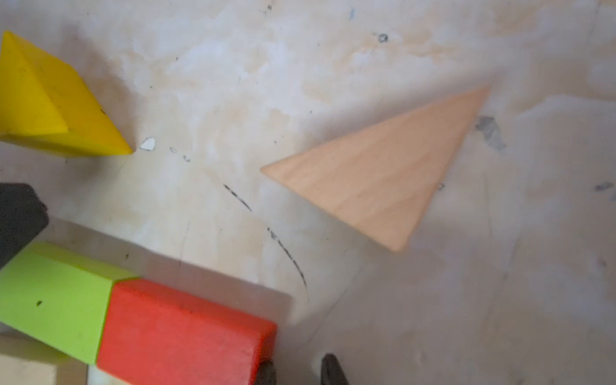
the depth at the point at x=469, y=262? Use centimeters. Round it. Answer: 9 cm.
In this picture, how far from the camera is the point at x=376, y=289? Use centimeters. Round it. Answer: 10 cm.
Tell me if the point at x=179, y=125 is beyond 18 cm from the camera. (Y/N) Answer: N.
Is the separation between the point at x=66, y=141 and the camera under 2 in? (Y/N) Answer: N.
